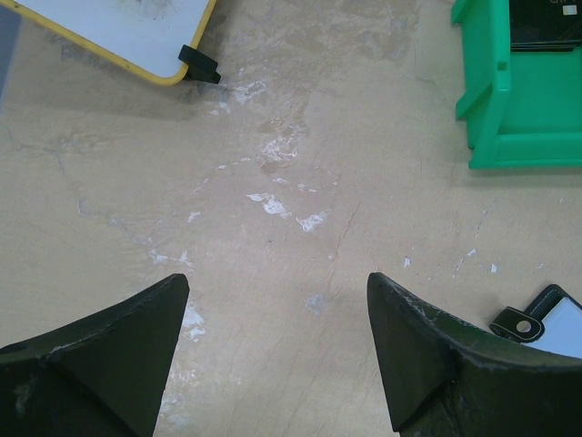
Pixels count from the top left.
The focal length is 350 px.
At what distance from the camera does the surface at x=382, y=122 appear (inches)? 12.4 inches
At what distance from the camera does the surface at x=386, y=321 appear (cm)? 11.9 centimetres
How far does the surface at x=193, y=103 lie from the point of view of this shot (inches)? 13.1 inches
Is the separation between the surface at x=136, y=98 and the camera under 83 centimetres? yes
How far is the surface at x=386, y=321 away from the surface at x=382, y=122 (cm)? 23.5 centimetres
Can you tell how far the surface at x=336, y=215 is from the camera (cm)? 30.9 centimetres
